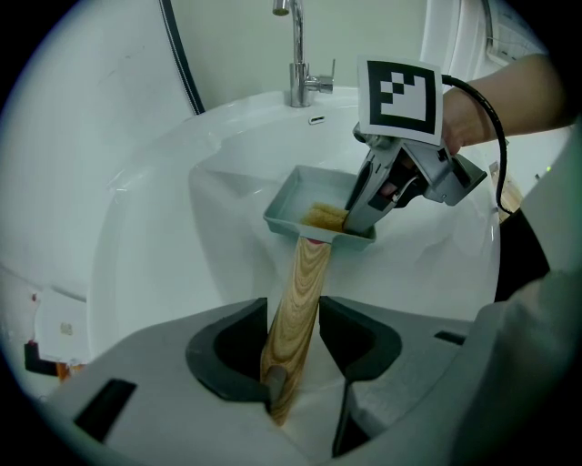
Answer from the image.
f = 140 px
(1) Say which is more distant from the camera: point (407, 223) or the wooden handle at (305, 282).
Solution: point (407, 223)
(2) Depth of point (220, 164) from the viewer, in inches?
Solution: 8.9 in
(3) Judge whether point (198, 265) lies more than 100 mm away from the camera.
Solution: yes
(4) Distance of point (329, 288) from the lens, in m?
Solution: 0.200 m
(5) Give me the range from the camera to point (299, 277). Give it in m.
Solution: 0.114 m
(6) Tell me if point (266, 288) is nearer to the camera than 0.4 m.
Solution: yes
